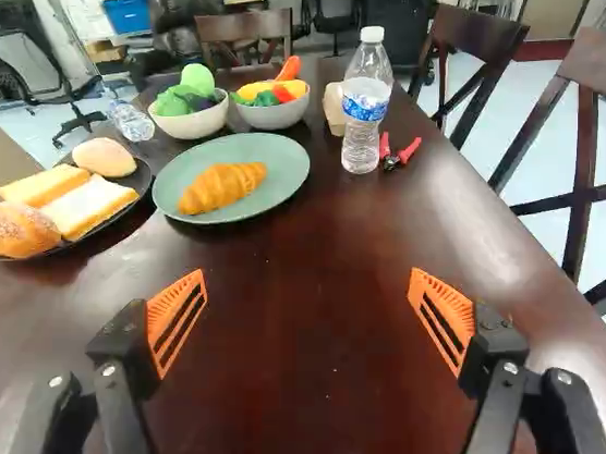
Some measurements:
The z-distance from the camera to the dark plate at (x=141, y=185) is 43.7 centimetres.
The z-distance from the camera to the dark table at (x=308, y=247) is 31.8 centimetres.
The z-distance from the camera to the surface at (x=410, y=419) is 19.0 centimetres.
